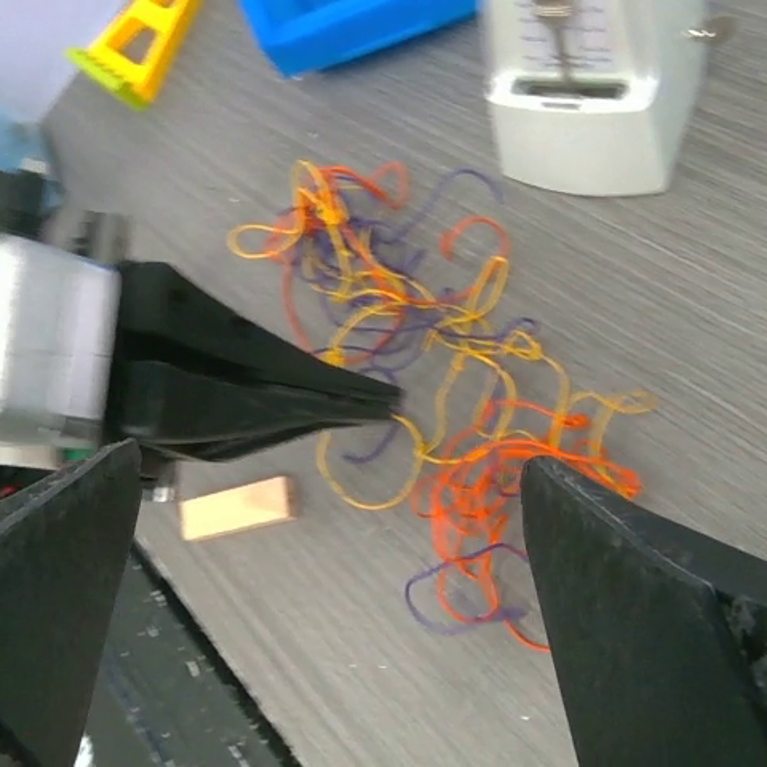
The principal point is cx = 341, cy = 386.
The camera defines the axes x right, y down, z forward. What's the position of the white metronome relative to it in meters?
(0.115, -0.149, 0.314)
